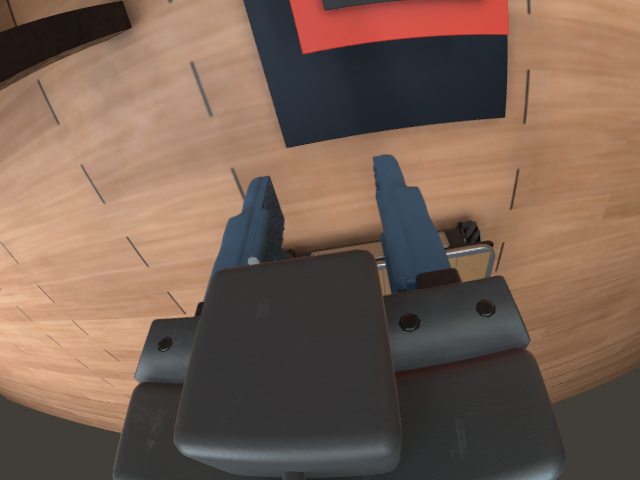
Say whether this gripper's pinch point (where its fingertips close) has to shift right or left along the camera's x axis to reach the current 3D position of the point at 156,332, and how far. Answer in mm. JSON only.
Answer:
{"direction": "left", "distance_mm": 47}

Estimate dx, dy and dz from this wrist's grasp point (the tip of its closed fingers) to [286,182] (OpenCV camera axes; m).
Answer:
(-0.080, -0.109, 0.590)

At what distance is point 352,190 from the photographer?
763 mm

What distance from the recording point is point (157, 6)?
0.457 meters

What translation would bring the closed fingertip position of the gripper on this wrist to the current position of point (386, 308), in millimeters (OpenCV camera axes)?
(12, 40, -85)

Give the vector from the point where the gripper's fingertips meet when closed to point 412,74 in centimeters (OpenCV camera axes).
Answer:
(17.2, -28.8, 38.8)

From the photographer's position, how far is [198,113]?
2.039ft

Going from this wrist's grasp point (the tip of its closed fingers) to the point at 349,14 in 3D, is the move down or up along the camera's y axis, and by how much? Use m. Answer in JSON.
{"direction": "up", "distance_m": 0.264}

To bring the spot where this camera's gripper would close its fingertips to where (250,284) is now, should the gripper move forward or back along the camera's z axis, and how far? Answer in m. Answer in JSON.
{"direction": "back", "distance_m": 0.101}

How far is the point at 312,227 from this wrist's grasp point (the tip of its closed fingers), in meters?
0.683

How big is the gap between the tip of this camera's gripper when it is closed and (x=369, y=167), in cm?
59.1

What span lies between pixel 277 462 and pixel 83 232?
43.00 inches

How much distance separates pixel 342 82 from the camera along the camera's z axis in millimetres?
560

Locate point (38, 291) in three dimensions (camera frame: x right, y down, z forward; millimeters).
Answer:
(-1258, 230, 1065)

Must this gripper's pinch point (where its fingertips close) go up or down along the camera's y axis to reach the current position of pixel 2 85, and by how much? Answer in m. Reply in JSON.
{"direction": "up", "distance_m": 0.169}

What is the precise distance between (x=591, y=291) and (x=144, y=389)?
1.635 m

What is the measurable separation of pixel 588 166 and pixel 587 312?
3.159 ft

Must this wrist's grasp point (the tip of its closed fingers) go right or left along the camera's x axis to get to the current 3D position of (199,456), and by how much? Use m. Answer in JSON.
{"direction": "left", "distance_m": 0.019}

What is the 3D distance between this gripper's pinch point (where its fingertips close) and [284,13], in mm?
487

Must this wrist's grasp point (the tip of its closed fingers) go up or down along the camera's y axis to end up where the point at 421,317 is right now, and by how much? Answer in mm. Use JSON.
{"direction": "down", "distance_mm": 41}
